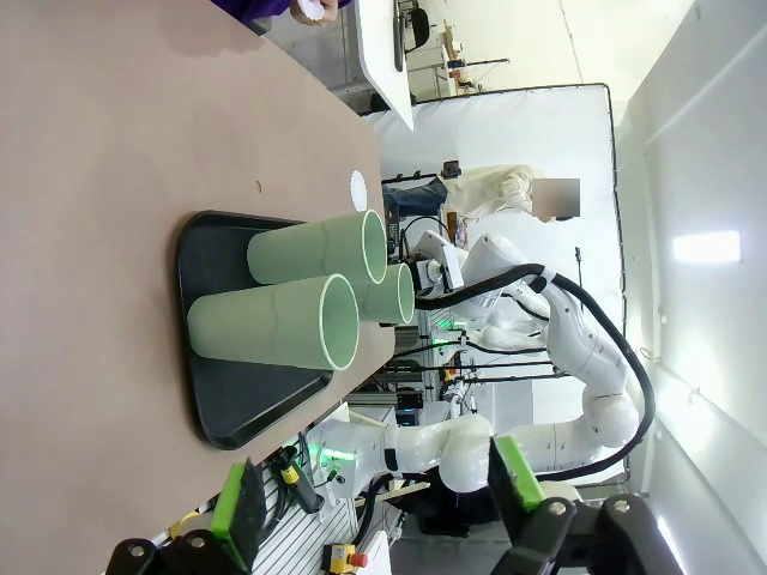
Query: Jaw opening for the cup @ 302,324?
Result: around 7.1 cm
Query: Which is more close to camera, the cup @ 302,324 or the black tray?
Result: the cup
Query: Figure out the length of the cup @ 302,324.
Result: around 16.9 cm
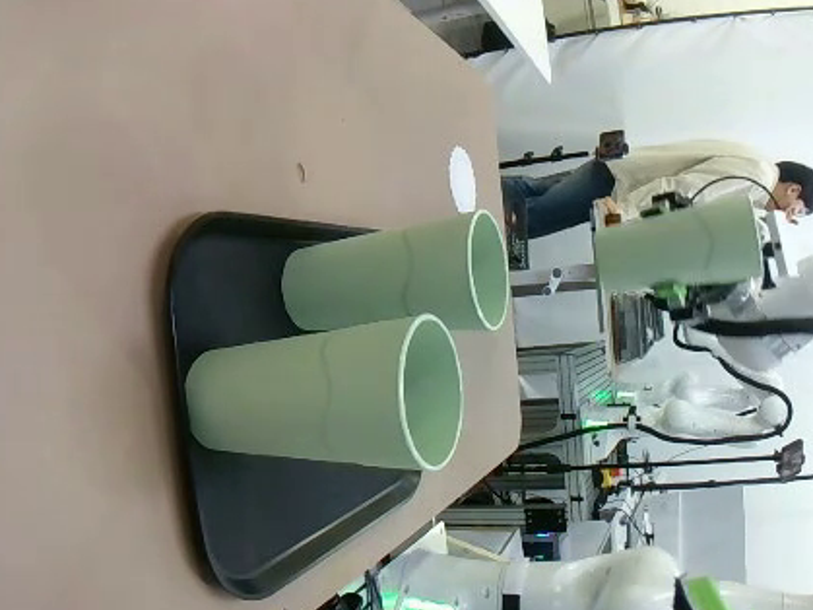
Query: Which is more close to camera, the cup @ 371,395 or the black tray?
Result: the cup
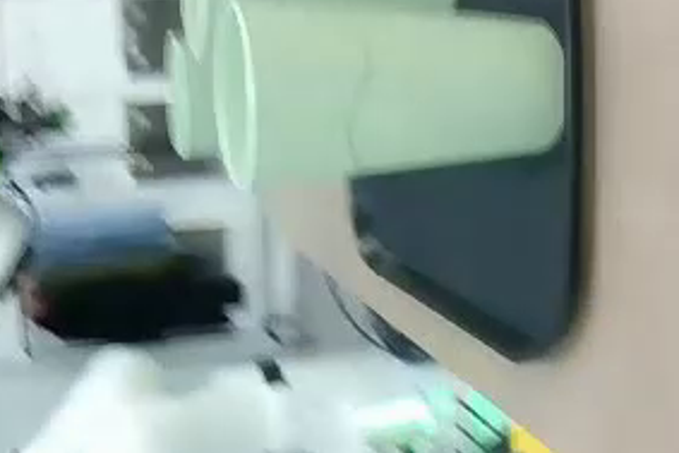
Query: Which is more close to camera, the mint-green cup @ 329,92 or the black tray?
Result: the mint-green cup
